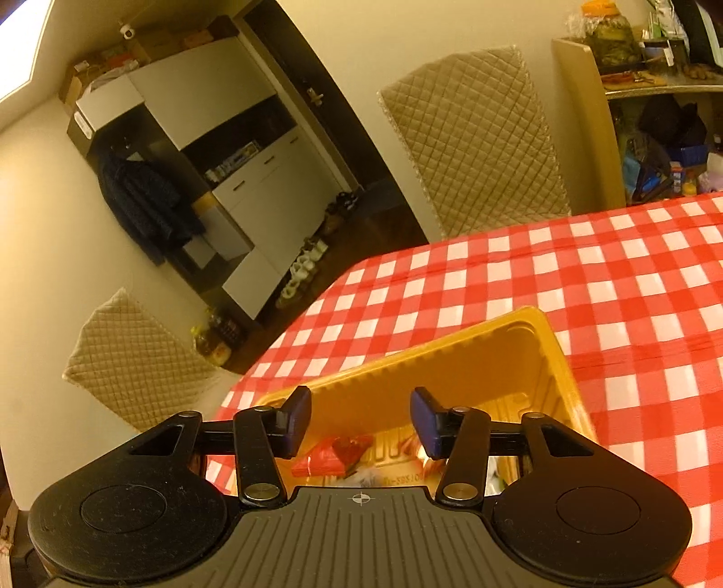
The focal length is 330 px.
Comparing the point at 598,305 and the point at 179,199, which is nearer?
the point at 598,305

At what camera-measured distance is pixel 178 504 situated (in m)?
0.048

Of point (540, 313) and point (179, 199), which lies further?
point (179, 199)

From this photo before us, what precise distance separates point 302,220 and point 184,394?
1764mm

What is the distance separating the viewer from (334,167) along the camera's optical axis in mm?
2894

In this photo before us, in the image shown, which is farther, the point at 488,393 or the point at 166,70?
the point at 166,70

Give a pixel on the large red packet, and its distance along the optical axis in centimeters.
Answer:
(334, 455), 25.2 centimeters

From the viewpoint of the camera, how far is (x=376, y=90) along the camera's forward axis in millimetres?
974

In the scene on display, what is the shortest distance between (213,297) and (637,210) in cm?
225.0

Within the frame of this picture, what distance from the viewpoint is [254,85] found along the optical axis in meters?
2.228

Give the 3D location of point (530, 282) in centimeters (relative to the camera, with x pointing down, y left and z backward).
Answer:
(-3.2, -17.8, -32.2)

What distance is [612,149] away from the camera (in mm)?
542

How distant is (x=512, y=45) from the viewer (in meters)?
0.593

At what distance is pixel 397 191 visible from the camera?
105.66 inches

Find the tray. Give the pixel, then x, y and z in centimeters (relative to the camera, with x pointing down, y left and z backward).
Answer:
[553, 343], at (2.0, -12.5, -19.4)

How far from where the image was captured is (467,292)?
363mm

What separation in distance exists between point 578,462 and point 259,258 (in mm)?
2319

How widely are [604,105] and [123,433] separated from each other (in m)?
2.511

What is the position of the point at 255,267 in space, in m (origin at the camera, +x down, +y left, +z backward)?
(-0.302, 0.708, -2.187)
